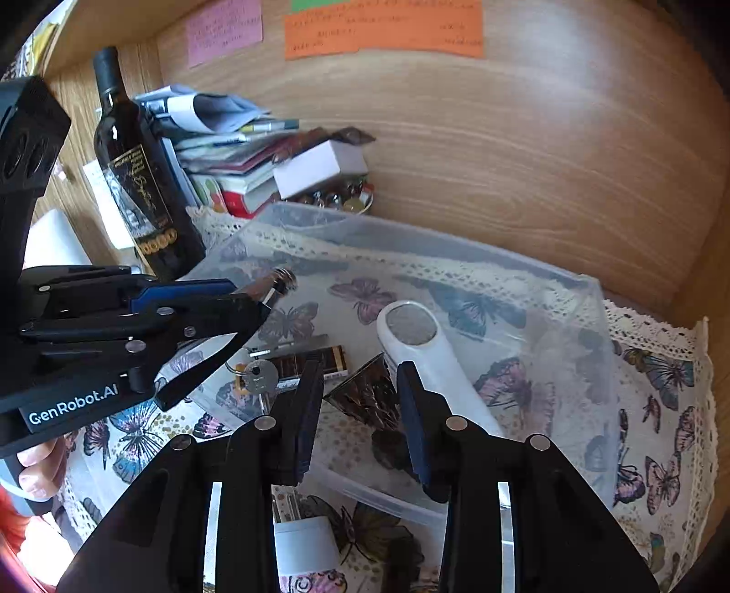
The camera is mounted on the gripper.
Measured from the camera, the farther of pixel (x=378, y=65) and pixel (x=484, y=209) is pixel (x=484, y=209).
Pixel (x=484, y=209) and pixel (x=167, y=258) sit about 345 mm from each other.
The distance between the lens and pixel (x=425, y=129) is 234 mm.
